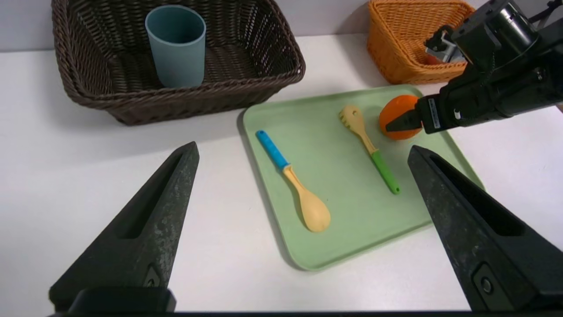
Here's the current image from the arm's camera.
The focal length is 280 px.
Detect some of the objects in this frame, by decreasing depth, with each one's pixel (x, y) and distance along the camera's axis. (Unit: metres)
- orange wicker basket: [399, 30]; 0.630 m
- green tray: [330, 160]; 0.459 m
- dark brown wicker basket: [103, 55]; 0.426 m
- wooden spoon: [316, 216]; 0.400 m
- blue cup: [176, 33]; 0.398 m

